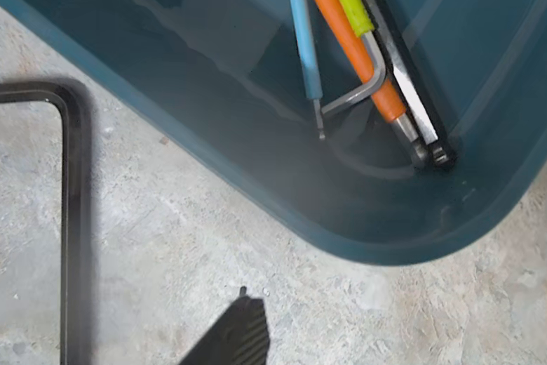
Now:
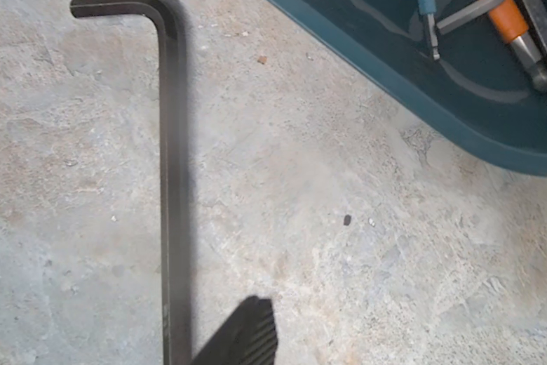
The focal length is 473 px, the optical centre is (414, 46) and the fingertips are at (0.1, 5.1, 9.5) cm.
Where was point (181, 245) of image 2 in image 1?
[79, 322]
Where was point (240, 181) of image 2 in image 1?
[141, 256]
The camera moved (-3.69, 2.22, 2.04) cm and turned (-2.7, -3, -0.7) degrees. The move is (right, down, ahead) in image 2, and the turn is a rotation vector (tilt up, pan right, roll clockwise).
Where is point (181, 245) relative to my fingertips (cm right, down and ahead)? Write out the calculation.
Match in image 1: (79, 322)
Lens distortion: small
Without the rotation = (79, 322) rotated by (2.7, 3, 0.7) degrees = (120, 281)
Shift in x = 120 - 181 = -61 px
Pixels from centre = 120 - 414 = -294 px
Depth = (focal length * move right - pixels from centre * move ahead) / shift = (473 * (-3.69) - (-294) * 2.04) / (-61) = (-1745.37 - (-599.76)) / (-61) = -1145.61 / (-61) = 18.8 cm
Right of the camera: about -9.3 cm
Down from the camera: about 7.4 cm
From the fingertips = (right, down, depth) - fingertips = (-9.3, 7.4, 18.8) - (0.1, 5.1, 9.5) = (-9.4, 2.3, 9.3) cm
Between the fingers? no
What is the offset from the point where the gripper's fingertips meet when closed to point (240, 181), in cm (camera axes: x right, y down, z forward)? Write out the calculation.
Match in image 1: (141, 256)
Lens distortion: small
Without the rotation = (141, 256) rotated by (2.7, 3, 0.7) degrees = (176, 221)
Shift in x = 176 - 240 = -64 px
Pixels from centre = 176 - 414 = -238 px
Depth = (focal length * move right - pixels from centre * move ahead) / shift = (473 * (-3.69) - (-238) * 2.04) / (-64) = (-1745.37 - (-485.52)) / (-64) = -1259.85 / (-64) = 19.7 cm
Right of the camera: about -7.2 cm
Down from the camera: about 5.2 cm
From the fingertips = (right, down, depth) - fingertips = (-7.2, 5.2, 19.7) - (0.1, 5.1, 9.5) = (-7.3, 0.1, 10.2) cm
Between the fingers? no
